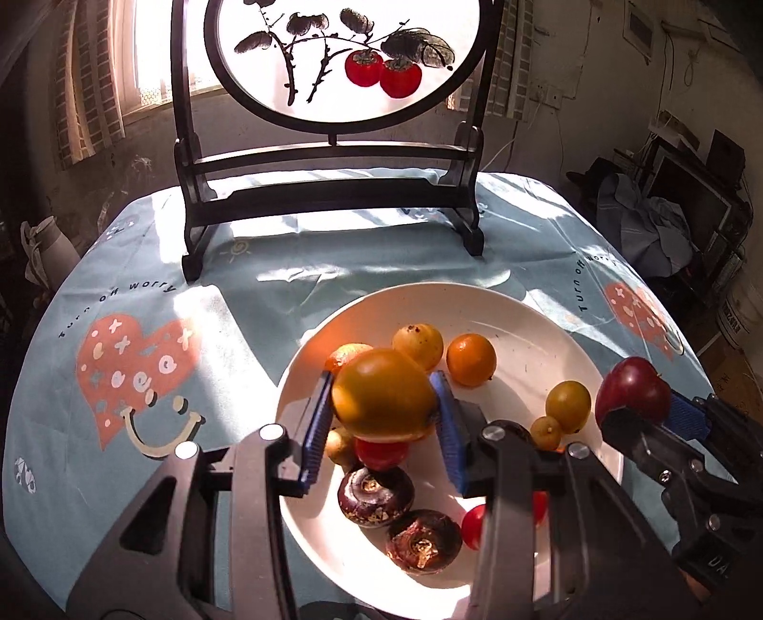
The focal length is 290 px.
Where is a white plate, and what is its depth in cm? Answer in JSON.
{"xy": [539, 356], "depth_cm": 23.4}
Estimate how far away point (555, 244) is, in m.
0.365
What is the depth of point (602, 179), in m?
0.763
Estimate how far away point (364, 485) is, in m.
0.139
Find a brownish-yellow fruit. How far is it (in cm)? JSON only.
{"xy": [382, 395], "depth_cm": 9.3}
